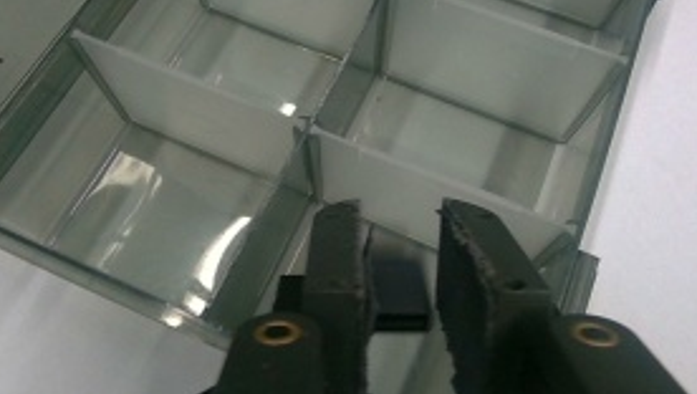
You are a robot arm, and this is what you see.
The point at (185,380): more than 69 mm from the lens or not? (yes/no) Yes
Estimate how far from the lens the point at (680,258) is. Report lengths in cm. 16
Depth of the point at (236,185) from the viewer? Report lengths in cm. 16
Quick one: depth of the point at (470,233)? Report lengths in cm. 9
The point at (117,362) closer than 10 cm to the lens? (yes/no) No
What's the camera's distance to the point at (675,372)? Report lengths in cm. 15
